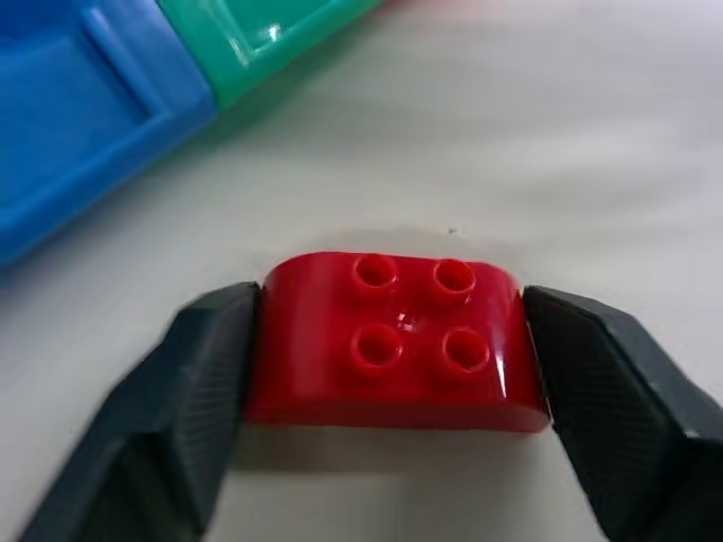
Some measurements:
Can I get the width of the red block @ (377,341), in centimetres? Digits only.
3.5
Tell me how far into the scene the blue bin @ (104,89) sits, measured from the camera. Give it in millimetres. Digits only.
89
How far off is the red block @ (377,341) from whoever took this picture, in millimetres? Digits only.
82
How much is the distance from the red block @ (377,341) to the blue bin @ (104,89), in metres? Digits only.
0.075
